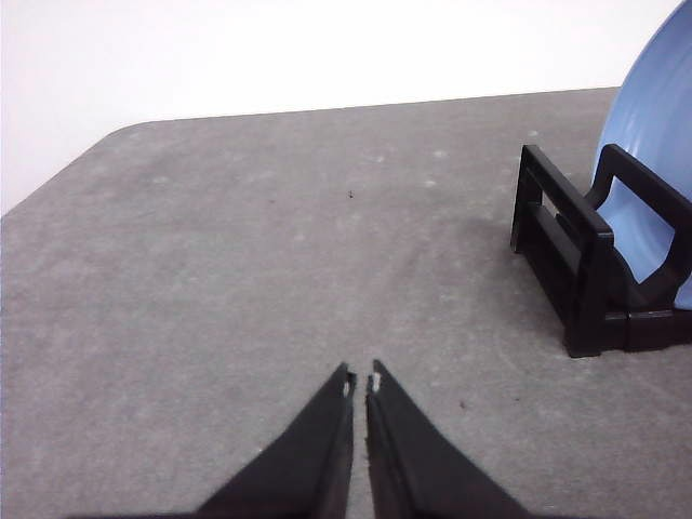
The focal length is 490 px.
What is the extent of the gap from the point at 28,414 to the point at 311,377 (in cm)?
15.9

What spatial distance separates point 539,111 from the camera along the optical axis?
2.012 ft

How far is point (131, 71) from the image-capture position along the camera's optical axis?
683mm

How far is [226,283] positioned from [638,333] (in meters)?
0.268

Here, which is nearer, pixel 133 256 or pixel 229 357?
pixel 229 357

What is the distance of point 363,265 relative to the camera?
367 millimetres

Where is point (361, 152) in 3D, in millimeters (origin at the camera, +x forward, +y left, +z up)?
(554, -2, 119)

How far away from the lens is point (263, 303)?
340 millimetres

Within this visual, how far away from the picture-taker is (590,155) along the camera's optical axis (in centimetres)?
49.3

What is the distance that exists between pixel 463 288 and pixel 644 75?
7.54 inches

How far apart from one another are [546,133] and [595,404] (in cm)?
38.3

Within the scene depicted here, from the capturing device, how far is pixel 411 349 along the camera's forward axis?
28.9 cm

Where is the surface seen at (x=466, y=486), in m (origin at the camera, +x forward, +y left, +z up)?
(0.073, -0.016, -0.034)

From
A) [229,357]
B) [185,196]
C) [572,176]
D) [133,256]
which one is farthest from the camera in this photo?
[185,196]

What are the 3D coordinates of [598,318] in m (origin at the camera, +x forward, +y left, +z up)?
(0.260, -0.126, -0.032)

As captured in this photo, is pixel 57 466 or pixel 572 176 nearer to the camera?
pixel 57 466

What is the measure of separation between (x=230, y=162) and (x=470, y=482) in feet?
1.755

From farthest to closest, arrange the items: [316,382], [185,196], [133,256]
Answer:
[185,196], [133,256], [316,382]

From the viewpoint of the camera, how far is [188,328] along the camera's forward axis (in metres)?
0.324

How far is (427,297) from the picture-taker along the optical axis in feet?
1.078

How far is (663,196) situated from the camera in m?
0.265

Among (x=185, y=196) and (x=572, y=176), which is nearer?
(x=572, y=176)

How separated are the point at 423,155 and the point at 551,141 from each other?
139 mm
